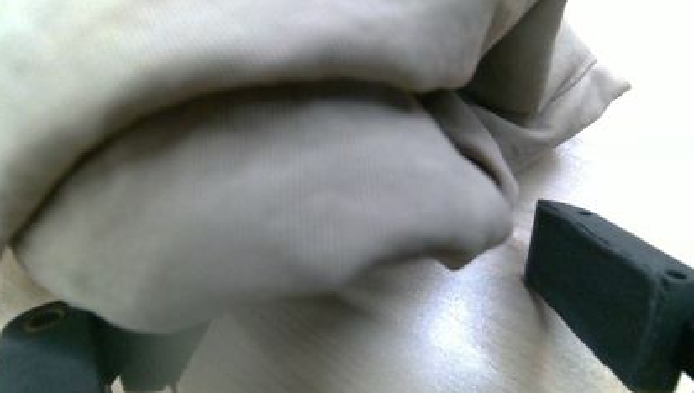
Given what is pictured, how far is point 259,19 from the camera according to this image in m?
0.042

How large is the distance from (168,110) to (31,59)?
0.051 feet

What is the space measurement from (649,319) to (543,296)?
2.2 cm

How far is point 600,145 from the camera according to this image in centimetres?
12.3

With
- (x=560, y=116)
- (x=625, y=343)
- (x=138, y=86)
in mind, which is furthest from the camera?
(x=560, y=116)

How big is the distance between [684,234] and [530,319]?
0.058 meters

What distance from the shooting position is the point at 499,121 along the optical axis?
0.089 meters

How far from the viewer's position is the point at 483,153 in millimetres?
61

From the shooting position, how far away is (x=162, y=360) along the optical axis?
7.5cm

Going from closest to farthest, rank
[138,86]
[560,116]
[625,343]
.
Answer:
1. [138,86]
2. [625,343]
3. [560,116]

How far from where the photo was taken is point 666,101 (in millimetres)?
132

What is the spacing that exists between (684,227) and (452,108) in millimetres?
100

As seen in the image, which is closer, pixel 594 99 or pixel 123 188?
pixel 123 188

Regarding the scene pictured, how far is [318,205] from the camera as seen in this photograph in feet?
0.152

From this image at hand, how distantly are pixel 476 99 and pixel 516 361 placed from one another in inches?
2.77

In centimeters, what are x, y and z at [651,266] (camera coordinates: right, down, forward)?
(5.2, 1.2, 6.2)

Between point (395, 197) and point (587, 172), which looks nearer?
point (395, 197)

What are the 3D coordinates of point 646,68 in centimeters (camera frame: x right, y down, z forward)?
(11.6, -5.0, 14.1)

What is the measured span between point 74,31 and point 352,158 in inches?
1.39

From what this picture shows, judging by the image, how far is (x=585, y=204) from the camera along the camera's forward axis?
93 mm

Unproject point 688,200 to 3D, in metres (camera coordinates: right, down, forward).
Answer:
(0.106, 0.001, 0.113)

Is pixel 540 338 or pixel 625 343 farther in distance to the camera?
pixel 540 338

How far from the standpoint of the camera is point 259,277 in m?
0.045
